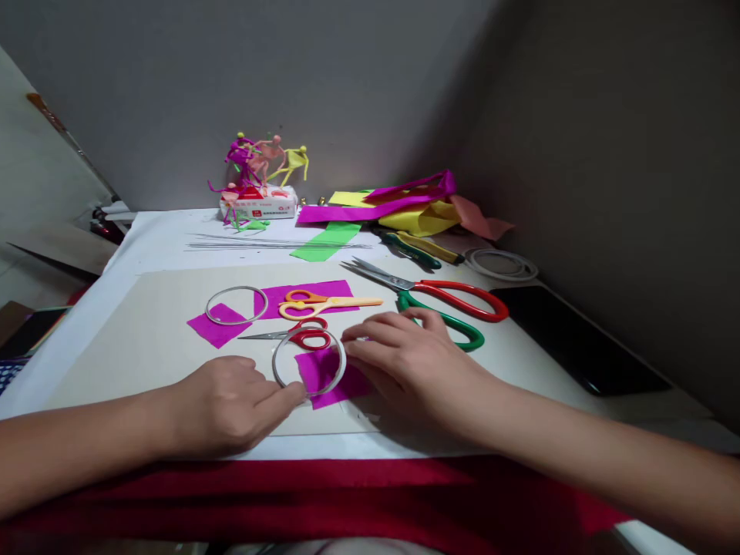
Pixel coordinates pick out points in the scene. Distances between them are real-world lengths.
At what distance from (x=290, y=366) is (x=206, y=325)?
0.417 ft

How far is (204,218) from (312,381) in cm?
51.9

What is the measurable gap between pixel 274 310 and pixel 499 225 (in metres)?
0.423

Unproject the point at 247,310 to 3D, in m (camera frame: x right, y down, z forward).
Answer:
(-0.156, 0.058, 0.284)

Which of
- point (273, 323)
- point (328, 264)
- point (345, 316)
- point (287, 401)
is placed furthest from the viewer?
point (328, 264)

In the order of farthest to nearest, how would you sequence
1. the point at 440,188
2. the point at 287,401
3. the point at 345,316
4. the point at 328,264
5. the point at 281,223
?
1. the point at 281,223
2. the point at 440,188
3. the point at 328,264
4. the point at 345,316
5. the point at 287,401

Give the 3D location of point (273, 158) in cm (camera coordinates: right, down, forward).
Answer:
(-17.7, -30.2, 42.3)

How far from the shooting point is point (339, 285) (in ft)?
1.139

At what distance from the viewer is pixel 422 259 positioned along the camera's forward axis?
415mm

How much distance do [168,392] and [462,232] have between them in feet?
1.803

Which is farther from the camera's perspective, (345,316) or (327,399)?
(345,316)

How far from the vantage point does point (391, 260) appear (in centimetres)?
41.9

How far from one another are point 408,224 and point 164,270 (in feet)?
1.461

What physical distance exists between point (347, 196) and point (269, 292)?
370mm

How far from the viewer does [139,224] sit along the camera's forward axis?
1.436ft

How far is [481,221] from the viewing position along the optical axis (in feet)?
1.543

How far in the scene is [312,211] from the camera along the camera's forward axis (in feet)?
1.654

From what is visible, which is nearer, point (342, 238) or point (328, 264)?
point (328, 264)

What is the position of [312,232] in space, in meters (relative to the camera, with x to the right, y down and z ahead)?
(-0.113, -0.121, 0.476)

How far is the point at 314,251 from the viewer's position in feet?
1.387

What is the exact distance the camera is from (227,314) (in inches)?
10.78

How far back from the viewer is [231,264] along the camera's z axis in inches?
14.27

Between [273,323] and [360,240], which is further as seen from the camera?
[360,240]
